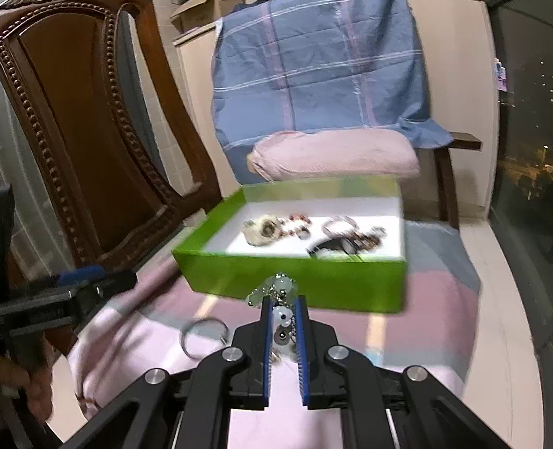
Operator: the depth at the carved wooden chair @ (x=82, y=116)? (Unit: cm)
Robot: The carved wooden chair @ (x=82, y=116) sits about 26 cm away.
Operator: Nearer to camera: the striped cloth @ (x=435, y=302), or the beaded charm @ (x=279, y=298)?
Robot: Going with the beaded charm.
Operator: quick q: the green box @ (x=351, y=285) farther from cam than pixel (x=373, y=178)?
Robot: no
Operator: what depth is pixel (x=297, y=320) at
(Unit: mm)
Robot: Estimated at 101 mm.
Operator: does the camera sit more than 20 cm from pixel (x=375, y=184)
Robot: yes
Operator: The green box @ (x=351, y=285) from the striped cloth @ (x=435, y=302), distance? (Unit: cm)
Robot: That's roughly 10 cm.
